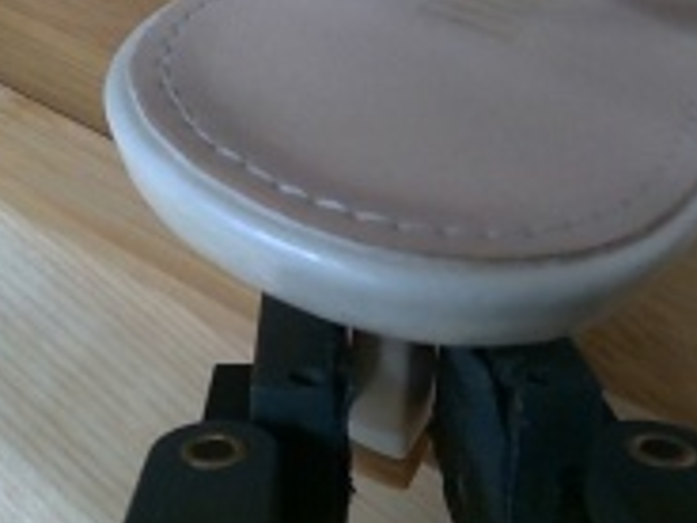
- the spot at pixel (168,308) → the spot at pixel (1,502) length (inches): 1.7
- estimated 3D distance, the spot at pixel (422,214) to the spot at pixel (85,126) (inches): 4.3
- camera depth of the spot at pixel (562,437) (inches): 3.0
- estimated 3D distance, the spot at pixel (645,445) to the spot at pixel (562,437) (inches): 0.3
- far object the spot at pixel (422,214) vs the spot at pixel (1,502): spot at pixel (1,502)
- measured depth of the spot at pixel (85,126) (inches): 6.6
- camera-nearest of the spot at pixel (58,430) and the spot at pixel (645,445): spot at pixel (645,445)
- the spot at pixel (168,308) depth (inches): 6.0
